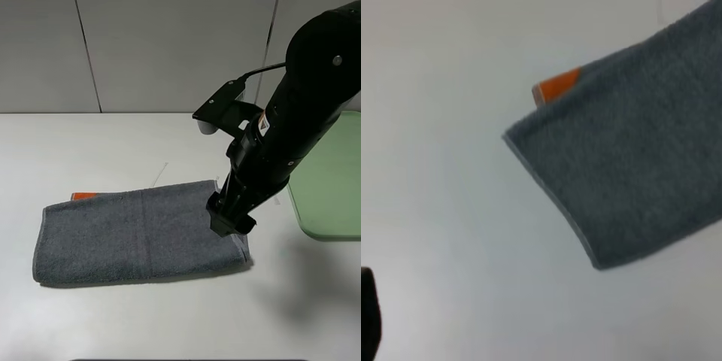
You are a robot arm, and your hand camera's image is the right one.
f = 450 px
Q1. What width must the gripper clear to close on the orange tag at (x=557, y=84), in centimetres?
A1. ~1.7 centimetres

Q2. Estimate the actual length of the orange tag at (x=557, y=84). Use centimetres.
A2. ~4.0 centimetres

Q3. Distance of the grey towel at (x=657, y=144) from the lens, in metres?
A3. ~0.362 metres

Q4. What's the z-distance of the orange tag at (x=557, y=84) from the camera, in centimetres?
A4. ~37.5 centimetres

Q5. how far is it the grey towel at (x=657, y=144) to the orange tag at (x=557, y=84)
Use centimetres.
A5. ~9.4 centimetres

